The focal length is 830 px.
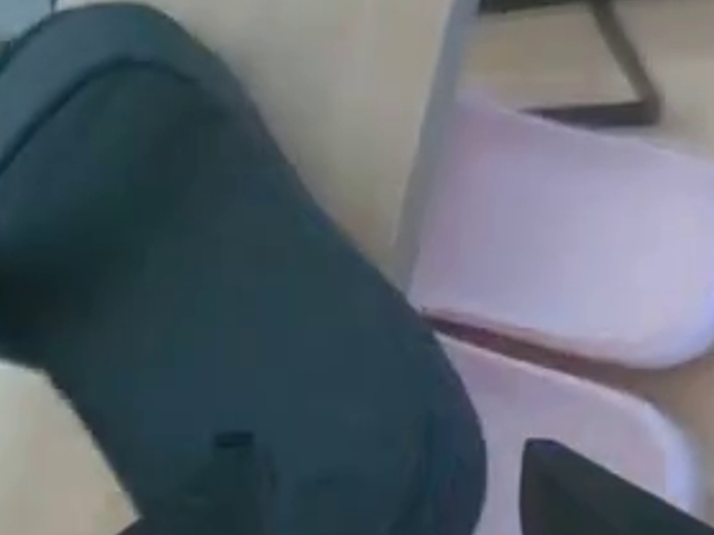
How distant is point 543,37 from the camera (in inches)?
14.74

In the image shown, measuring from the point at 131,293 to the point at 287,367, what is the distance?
0.186 feet

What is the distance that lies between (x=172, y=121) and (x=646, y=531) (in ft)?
0.583

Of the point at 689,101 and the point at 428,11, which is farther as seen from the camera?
the point at 689,101

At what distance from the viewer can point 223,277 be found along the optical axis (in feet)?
0.662

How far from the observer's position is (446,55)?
0.221 metres

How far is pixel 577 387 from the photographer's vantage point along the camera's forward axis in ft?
0.953

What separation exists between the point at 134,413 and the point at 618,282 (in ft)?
0.569

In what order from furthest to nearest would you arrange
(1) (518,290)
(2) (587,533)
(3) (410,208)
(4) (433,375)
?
(1) (518,290)
(3) (410,208)
(4) (433,375)
(2) (587,533)

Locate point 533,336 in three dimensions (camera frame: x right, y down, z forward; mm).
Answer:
(65, 26, 306)

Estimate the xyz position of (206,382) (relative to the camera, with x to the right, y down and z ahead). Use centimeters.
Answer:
(-3.6, 2.7, 19.4)

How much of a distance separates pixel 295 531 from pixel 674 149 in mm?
204

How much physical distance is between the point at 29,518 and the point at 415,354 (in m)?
0.156

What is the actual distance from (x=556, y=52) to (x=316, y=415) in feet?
0.817

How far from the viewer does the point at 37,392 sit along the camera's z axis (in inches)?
10.76

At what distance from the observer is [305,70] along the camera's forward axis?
0.247 meters

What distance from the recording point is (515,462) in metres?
0.295

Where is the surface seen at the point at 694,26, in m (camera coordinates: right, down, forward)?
(0.132, -0.093, 0.334)

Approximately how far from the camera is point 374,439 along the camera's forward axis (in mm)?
164

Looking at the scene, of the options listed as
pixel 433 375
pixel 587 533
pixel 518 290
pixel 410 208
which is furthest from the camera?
pixel 518 290

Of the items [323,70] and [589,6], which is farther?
[589,6]

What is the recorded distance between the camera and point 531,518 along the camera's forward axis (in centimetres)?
9.5
